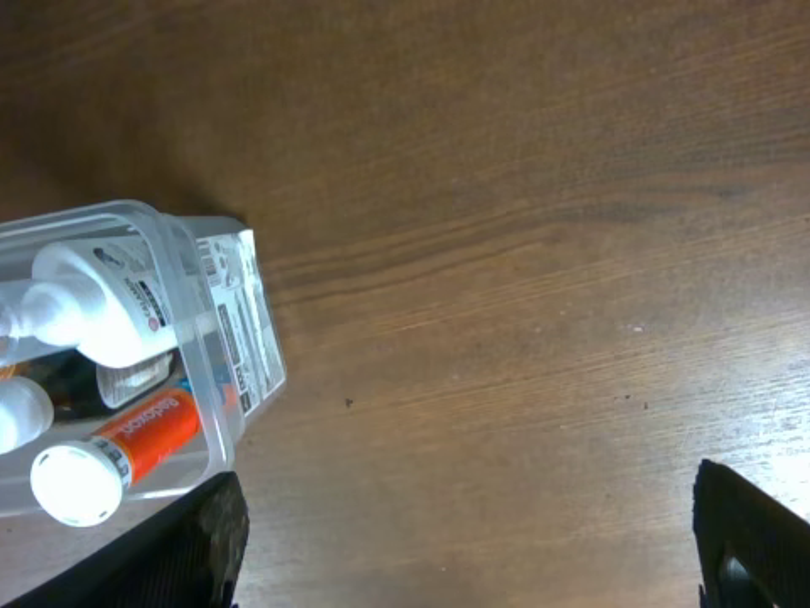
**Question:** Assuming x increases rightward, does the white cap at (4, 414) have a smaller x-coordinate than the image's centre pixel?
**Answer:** yes

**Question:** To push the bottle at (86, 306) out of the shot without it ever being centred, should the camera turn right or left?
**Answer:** right

